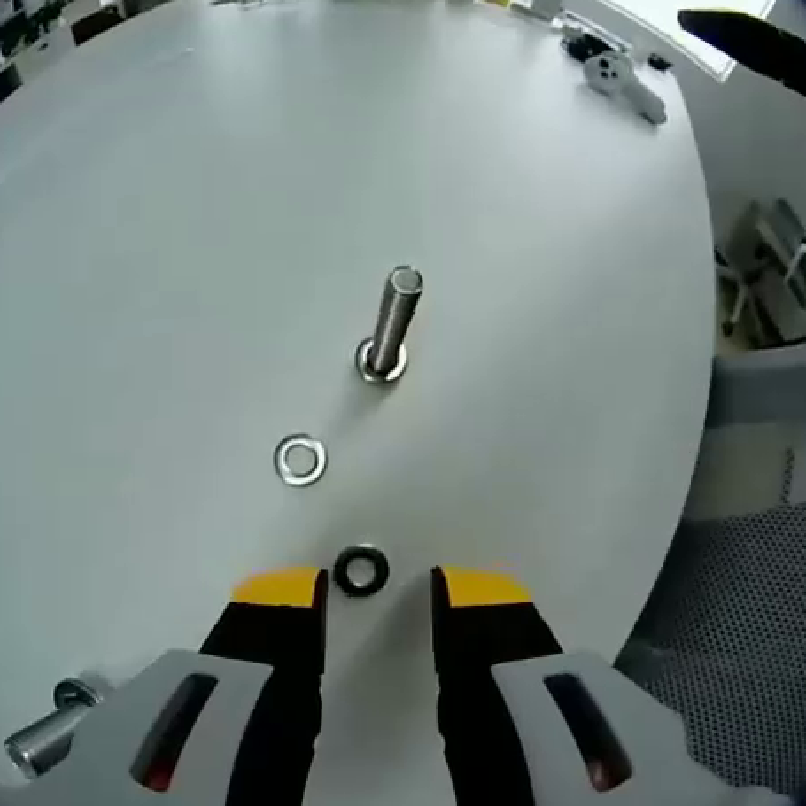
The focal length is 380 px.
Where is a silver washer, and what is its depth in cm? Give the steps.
Position in the image: (298, 441)
Edges: (301, 434), (301, 486)
Size in pixels = 486 − 434 = 52 px
Real size ≈ 1.9 cm
Depth = focal length × real size ÷ size in pixels = 380 × 1.9 ÷ 52 = 13.9 cm
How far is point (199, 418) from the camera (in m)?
0.137
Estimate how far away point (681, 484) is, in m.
0.148
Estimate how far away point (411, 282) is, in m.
0.091
